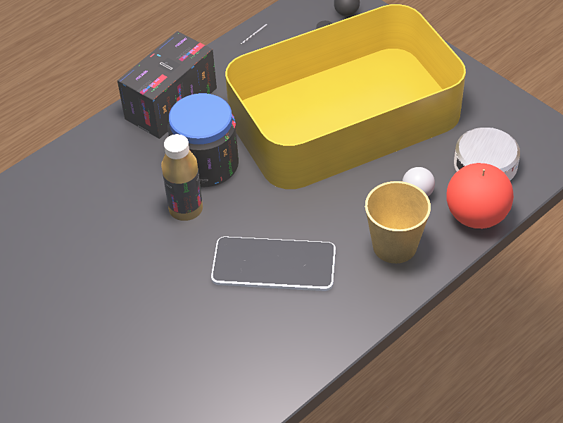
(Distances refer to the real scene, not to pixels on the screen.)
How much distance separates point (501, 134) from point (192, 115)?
1.359 ft

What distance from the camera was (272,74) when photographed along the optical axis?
1593 millimetres

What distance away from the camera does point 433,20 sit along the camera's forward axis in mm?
2851

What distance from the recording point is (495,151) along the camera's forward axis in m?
1.480

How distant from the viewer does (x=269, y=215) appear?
146.7 cm

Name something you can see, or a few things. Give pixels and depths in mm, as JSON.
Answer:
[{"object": "ball", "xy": [420, 179], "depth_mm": 1445}, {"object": "phone", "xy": [274, 264], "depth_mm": 1405}]

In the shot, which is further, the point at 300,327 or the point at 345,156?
the point at 345,156

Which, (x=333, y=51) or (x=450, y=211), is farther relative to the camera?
(x=333, y=51)

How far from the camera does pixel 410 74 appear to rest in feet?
5.334

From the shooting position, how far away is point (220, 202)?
58.42 inches

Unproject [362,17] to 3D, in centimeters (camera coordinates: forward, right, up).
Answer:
(159.4, 11.5, 27.6)

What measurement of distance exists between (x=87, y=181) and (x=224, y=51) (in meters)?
0.310

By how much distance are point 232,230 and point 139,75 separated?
0.262 m

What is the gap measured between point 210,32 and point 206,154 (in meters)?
1.456

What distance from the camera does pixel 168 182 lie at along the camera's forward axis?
141.4cm

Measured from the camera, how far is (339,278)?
1397 mm

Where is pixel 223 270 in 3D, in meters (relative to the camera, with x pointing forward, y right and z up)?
(1.401, -0.073, -0.074)

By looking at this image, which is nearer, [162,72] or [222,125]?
[222,125]
